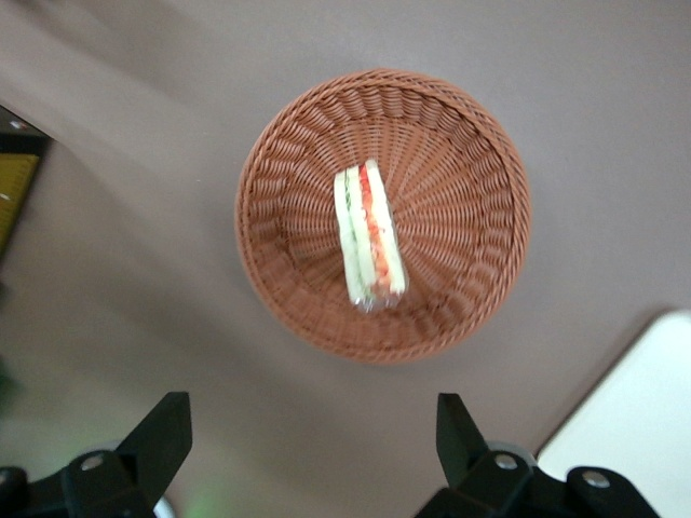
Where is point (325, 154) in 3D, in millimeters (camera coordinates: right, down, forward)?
(-24, -117, 446)

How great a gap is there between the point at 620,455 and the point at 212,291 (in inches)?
21.01

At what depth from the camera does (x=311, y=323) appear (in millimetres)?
462

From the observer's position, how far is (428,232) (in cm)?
44.9

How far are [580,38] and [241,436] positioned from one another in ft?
1.960

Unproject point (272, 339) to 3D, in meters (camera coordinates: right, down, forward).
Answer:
(-0.093, 0.092, 0.513)

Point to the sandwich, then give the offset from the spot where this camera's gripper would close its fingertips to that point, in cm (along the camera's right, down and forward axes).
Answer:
(367, 231), offset (3.0, -8.3, 22.1)

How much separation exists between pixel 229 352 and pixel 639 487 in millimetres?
532

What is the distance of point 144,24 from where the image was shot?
44.1 centimetres

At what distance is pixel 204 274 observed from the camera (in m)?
0.501

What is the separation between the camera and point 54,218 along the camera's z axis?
0.501m

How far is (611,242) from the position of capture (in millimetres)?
451

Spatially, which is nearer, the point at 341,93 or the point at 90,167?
the point at 341,93

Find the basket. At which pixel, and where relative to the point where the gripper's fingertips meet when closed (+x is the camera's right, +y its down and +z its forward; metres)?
(464, 216), offset (0.136, -0.104, 0.281)

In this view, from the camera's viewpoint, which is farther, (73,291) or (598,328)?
(73,291)

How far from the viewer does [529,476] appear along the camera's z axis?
0.324 ft

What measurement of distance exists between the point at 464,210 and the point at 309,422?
0.325m

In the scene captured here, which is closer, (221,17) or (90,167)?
(221,17)

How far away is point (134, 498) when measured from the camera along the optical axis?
8.5 cm
